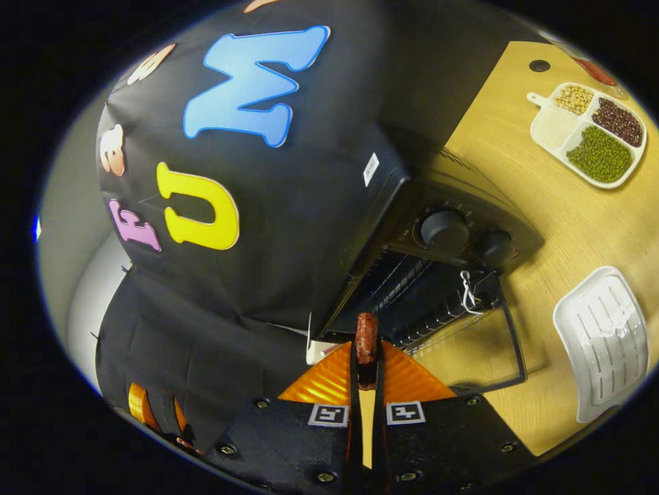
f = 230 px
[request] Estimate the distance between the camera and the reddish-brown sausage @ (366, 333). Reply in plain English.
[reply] It's roughly 12.3 centimeters from the lens.
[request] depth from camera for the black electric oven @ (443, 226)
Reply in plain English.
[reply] The camera is 13.6 centimeters from the black electric oven @ (443, 226).
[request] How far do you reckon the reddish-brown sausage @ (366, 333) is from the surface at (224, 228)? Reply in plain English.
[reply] My estimate is 59.0 centimeters.
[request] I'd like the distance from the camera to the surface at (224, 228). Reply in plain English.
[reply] Depth: 59.4 centimeters.
